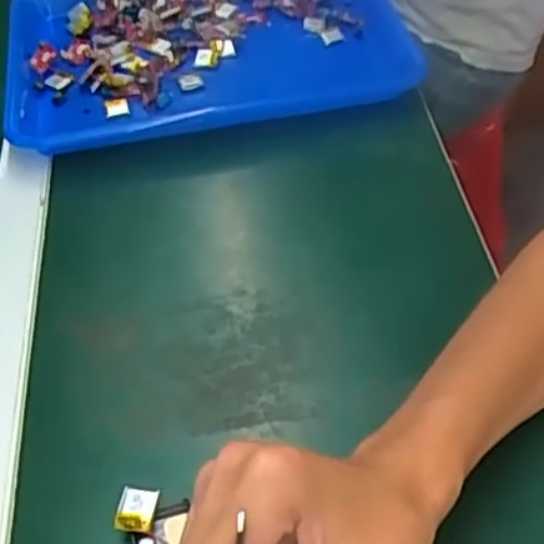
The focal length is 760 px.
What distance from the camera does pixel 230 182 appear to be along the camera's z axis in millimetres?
565

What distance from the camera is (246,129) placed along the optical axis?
1.977 ft

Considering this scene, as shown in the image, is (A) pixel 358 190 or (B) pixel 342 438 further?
(A) pixel 358 190

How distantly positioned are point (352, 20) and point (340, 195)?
20.6 centimetres

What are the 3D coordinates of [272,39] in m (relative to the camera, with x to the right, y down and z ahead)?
(0.000, -0.204, 0.673)

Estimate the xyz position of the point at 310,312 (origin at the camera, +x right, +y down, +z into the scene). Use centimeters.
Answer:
(2.4, 2.6, 48.7)

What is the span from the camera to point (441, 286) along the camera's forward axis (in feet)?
1.650

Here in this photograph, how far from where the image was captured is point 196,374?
0.450 m

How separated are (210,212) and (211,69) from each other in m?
0.174

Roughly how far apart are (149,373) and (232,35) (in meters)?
0.352

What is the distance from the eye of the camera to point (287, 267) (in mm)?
510

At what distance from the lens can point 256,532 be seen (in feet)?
0.847

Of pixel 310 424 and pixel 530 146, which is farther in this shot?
pixel 530 146

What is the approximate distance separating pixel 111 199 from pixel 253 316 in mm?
153

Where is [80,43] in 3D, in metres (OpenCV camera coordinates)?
(-0.170, -0.202, 0.676)

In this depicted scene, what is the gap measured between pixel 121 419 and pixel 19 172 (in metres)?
0.249

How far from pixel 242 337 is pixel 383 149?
0.675 ft

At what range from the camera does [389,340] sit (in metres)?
0.473

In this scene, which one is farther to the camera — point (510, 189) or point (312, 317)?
point (510, 189)

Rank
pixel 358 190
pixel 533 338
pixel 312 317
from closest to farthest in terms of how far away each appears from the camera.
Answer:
pixel 533 338, pixel 312 317, pixel 358 190

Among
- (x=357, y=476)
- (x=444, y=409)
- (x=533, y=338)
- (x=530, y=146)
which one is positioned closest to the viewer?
(x=357, y=476)

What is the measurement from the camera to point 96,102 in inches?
24.81

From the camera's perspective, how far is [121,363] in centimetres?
46.1
